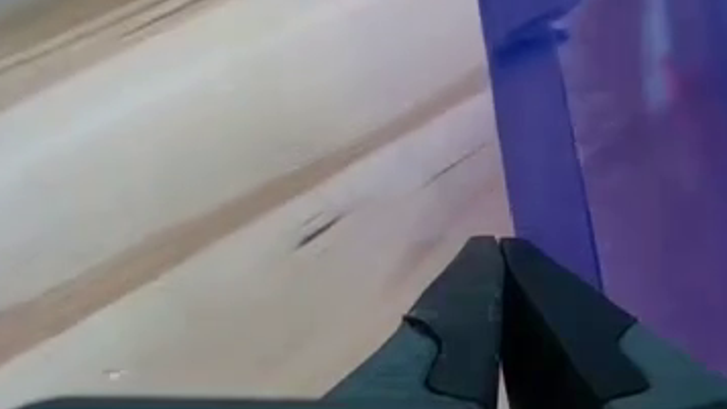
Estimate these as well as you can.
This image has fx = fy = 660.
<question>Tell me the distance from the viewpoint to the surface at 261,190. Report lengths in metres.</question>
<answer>about 0.196 m</answer>
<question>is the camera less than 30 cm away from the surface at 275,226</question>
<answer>yes</answer>
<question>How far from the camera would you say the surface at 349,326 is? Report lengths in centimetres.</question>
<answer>about 19.2 cm</answer>
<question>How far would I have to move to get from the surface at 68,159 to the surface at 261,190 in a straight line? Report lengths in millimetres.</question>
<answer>about 52 mm</answer>
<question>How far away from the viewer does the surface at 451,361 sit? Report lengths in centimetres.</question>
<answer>about 6.5 cm</answer>
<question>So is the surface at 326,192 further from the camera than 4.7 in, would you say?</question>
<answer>yes</answer>
